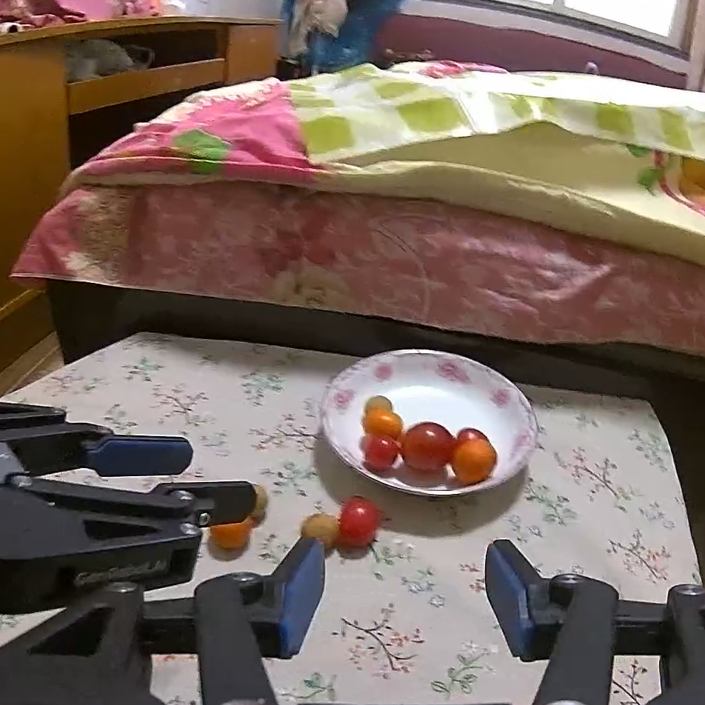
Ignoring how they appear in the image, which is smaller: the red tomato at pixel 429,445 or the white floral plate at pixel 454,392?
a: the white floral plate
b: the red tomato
b: the red tomato
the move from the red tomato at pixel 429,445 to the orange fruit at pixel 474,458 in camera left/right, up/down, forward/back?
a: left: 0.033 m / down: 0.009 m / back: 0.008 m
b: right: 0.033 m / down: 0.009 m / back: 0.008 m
b: right: 0.033 m / down: 0.009 m / back: 0.008 m
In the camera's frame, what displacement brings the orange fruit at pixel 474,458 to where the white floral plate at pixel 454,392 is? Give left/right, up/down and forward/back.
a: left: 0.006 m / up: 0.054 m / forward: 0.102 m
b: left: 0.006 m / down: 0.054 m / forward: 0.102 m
a: left: 0.006 m / up: 0.054 m / forward: 0.102 m
